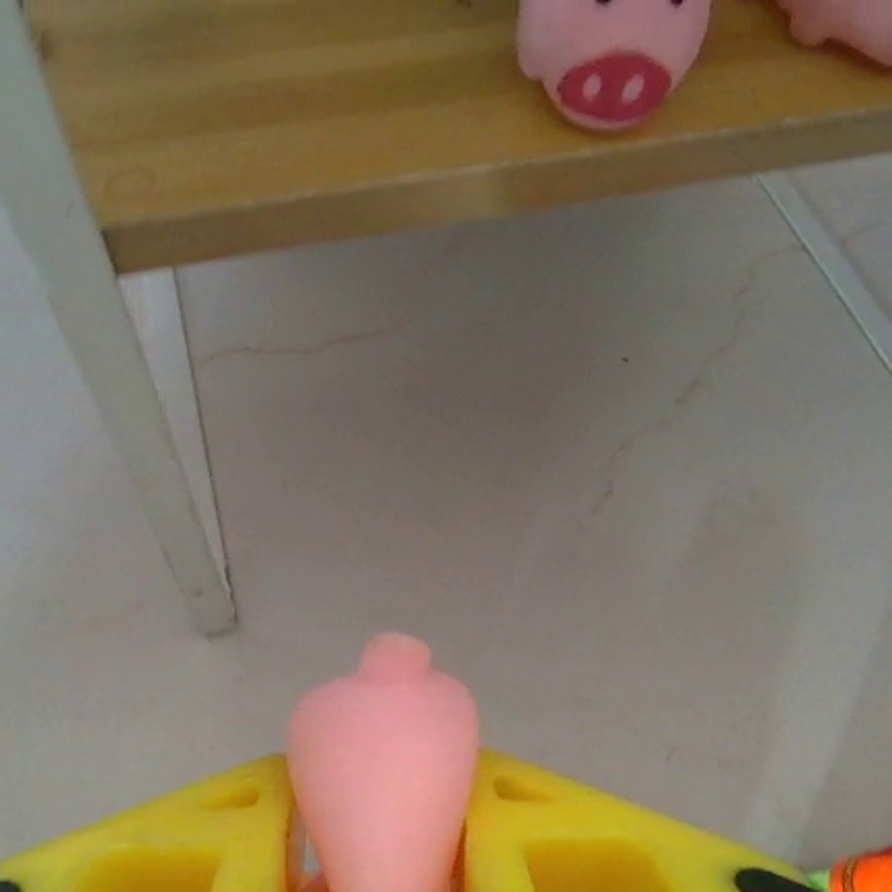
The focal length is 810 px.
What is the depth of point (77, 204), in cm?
11.7
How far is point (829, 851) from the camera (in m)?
0.232
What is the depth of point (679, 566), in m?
0.276
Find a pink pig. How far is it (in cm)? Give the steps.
Pixel: (611, 60)
Endpoints: (521, 64), (691, 64)
Size in pixels = 691 - 521 = 170 px
Real size ≈ 2.8 cm
Depth = focal length × real size / size in pixels = 810 × 2.8 / 170 = 13.3 cm
